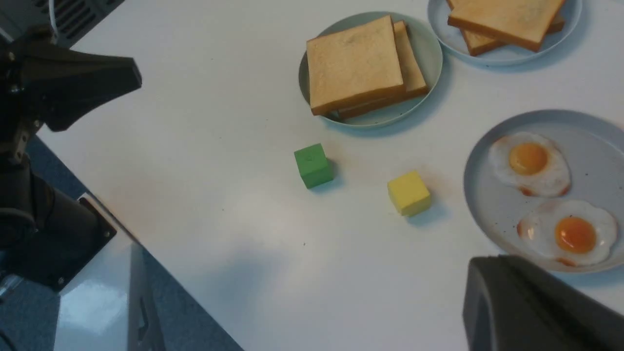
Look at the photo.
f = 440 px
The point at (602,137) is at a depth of 478 mm.
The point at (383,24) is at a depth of 561 mm.
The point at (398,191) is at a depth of 471 mm.
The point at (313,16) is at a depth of 664 mm.
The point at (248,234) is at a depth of 526 mm.
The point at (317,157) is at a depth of 510 mm.
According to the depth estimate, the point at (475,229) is 473 mm from the camera.
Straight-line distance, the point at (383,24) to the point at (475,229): 279 mm.
